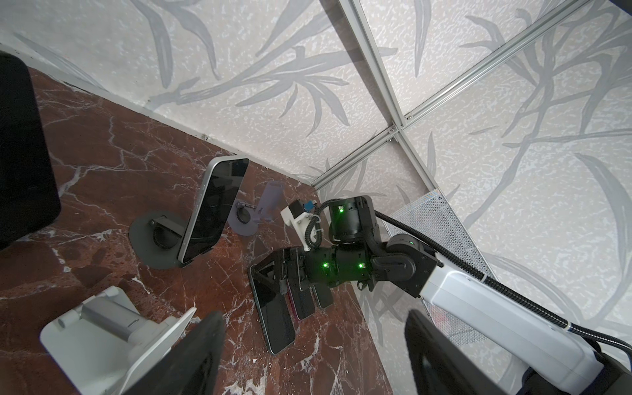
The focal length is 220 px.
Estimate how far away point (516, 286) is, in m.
0.576
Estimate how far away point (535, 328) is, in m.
0.260
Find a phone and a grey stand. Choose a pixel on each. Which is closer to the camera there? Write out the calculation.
Phone: pixel (224, 173), depth ≈ 27.0 cm
Grey stand: pixel (156, 231), depth ≈ 31.6 cm
Depths: 27.0 < 31.6
Answer: phone
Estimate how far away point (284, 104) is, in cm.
55.7
